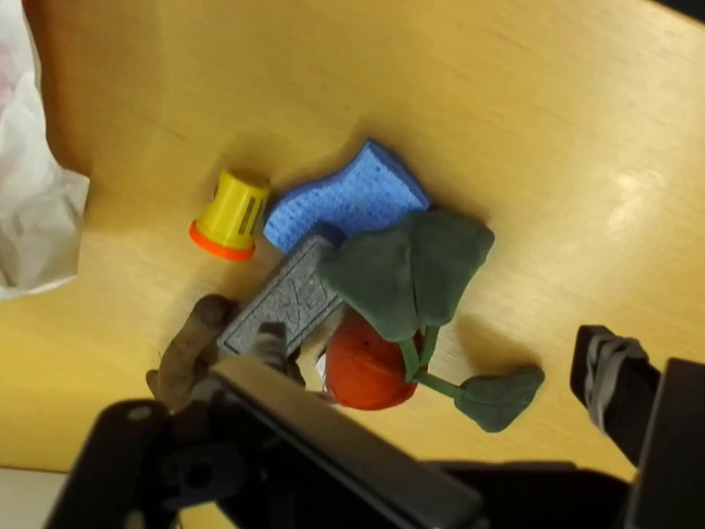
Is a red-and-green stuffed plant visible? Return a boolean. -> True
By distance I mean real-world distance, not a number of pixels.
I'm wondering how far the point at column 604, row 65 is from the point at column 322, row 262. -> 213 millimeters.
Locate a yellow wooden table with one point. -> column 593, row 109
What depth does the camera see the point at column 460, row 127 at? -> 368 millimeters.
Give a pixel on the grey rectangular block, and its distance along the optical axis in millimetres. -> column 290, row 294, 384 millimeters
How far is the blue curved sponge from me, looking through this camera? -> 381 millimeters.
